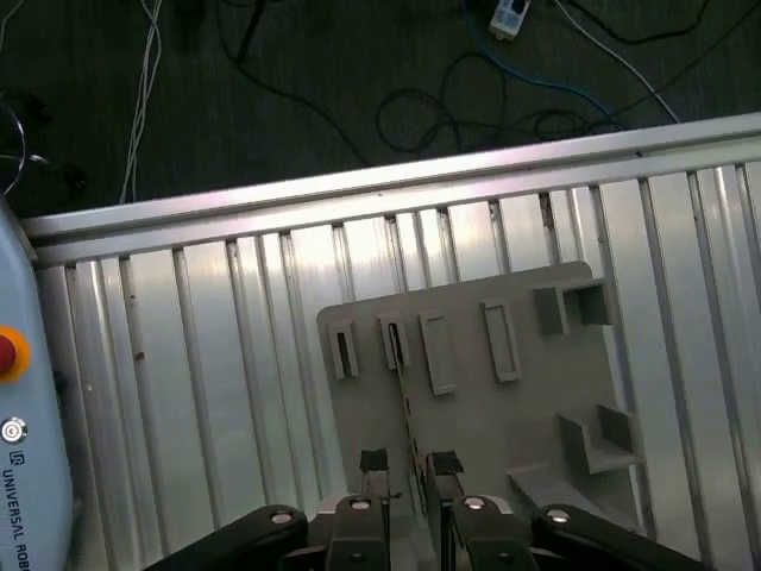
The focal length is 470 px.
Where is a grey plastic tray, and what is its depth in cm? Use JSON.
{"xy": [522, 418], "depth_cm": 34.5}
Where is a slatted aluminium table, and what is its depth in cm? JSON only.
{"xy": [213, 356], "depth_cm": 34.7}
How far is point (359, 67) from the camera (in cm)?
120.0
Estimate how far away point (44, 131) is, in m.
1.175
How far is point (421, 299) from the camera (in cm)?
34.4
